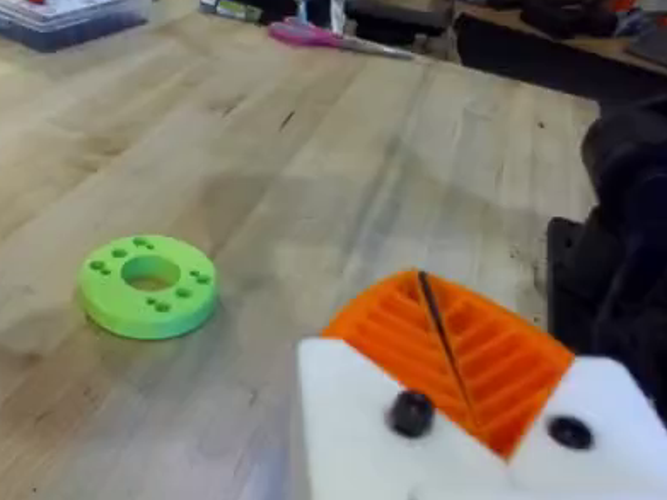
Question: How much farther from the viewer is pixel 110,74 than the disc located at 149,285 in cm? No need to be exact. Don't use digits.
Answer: Twenty-seven centimetres

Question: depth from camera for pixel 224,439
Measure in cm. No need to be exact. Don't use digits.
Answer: Thirty-three centimetres

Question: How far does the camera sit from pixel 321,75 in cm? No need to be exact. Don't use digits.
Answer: Eighty-one centimetres

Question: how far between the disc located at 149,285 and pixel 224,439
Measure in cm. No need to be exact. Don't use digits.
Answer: Thirteen centimetres

